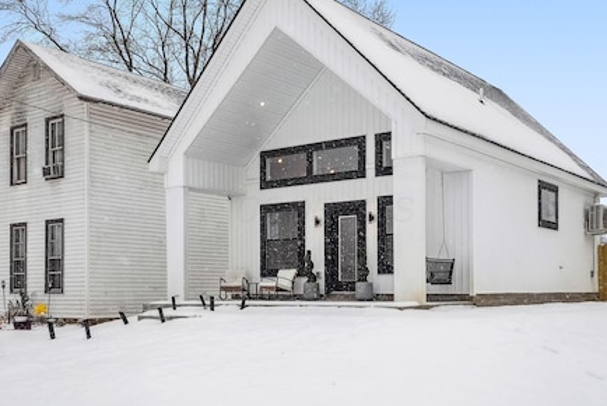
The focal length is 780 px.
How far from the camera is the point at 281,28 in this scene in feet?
49.7

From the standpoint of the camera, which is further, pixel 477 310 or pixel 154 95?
pixel 154 95

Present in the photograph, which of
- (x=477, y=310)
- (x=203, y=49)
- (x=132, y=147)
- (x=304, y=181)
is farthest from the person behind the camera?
(x=203, y=49)

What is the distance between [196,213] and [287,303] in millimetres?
7315

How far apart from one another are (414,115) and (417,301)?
3.22 meters

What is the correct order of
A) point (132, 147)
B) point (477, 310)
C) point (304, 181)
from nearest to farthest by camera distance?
1. point (477, 310)
2. point (304, 181)
3. point (132, 147)

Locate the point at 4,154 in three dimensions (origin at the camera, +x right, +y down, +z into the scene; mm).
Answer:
(-8524, -1377, 22407)

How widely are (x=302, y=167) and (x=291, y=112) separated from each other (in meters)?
1.28

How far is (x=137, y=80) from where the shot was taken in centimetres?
2372

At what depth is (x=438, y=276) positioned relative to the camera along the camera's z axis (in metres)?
15.1

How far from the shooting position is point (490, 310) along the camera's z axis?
14257 mm

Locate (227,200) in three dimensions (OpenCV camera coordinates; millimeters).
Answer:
(-2247, -61, 22977)

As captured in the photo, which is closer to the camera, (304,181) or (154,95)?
(304,181)

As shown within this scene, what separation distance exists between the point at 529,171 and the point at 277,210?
5.84 m

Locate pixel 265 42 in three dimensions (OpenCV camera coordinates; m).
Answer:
(-0.76, -3.18, 15.46)

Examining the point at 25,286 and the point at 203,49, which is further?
the point at 203,49

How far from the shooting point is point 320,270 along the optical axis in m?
17.0

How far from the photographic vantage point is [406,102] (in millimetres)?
13485

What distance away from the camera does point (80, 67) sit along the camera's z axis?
21798 mm

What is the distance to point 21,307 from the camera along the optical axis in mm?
20848

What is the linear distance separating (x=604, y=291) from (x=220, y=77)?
43.0 ft

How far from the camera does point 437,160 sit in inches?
552

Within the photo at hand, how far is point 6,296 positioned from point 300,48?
11.7 meters
